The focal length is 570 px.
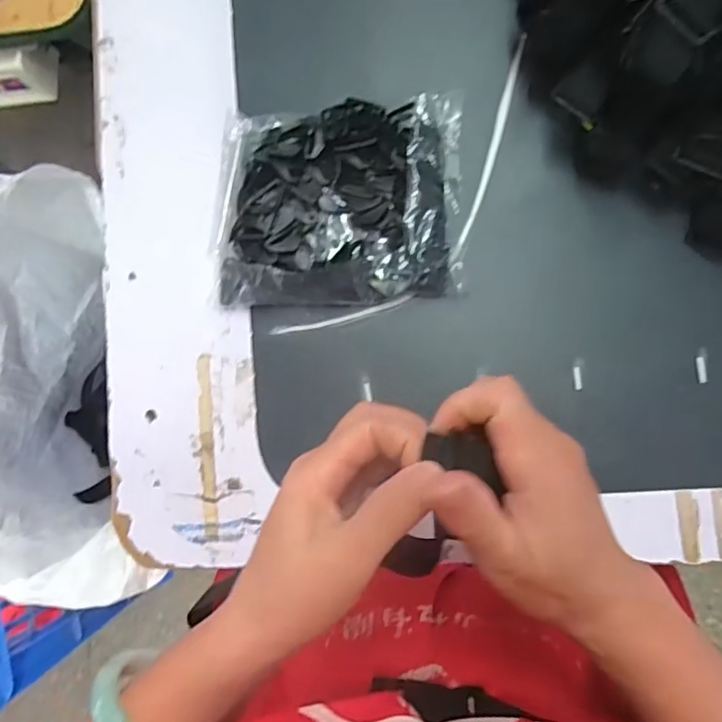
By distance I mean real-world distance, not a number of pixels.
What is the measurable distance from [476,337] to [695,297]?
0.471ft

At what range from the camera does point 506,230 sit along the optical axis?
0.397 metres

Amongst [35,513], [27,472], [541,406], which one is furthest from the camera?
[27,472]

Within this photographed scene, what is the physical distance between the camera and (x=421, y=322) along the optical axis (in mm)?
403

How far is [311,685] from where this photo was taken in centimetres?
29.6

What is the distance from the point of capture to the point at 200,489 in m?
0.416

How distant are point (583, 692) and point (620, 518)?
12.2 cm

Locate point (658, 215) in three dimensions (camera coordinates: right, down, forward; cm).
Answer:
(19.8, -9.7, 38.2)

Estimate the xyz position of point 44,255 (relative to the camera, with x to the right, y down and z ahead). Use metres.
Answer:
(-0.340, -0.114, 0.617)

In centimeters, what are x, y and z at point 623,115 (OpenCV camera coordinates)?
(16.0, -14.9, 34.9)

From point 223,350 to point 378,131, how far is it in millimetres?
189

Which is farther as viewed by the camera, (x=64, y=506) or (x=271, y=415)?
(x=64, y=506)

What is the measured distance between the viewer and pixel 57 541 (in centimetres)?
55.9

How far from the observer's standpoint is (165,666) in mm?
257

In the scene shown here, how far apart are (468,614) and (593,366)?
0.180 meters

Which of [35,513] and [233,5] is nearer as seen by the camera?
[233,5]

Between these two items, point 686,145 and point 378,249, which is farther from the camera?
point 378,249

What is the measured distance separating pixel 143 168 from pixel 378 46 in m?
0.198

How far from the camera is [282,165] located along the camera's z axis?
1.317ft

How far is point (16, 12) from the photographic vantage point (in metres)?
0.443

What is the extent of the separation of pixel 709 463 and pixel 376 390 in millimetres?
222

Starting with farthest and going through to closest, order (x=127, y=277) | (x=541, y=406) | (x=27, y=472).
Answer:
1. (x=27, y=472)
2. (x=127, y=277)
3. (x=541, y=406)

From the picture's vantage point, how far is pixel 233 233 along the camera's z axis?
1.329ft
